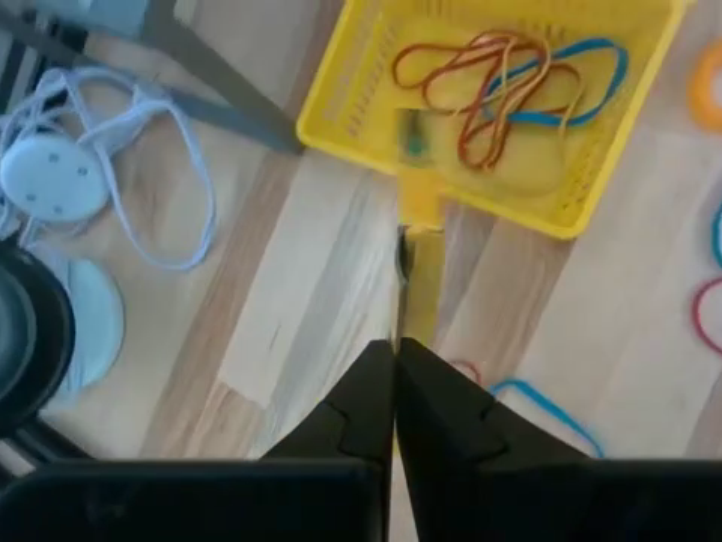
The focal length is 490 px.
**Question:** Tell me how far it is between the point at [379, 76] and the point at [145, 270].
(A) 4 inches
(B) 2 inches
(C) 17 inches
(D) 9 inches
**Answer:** (D) 9 inches

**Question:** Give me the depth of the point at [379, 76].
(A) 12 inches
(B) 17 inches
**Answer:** (A) 12 inches

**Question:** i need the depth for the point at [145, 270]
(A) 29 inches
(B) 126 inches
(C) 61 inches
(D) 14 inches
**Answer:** (D) 14 inches

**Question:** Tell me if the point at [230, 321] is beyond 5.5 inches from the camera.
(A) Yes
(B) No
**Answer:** (A) Yes

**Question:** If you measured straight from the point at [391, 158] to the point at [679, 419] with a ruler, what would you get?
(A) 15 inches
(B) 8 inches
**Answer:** (B) 8 inches

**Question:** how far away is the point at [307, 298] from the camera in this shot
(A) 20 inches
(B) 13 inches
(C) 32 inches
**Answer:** (B) 13 inches

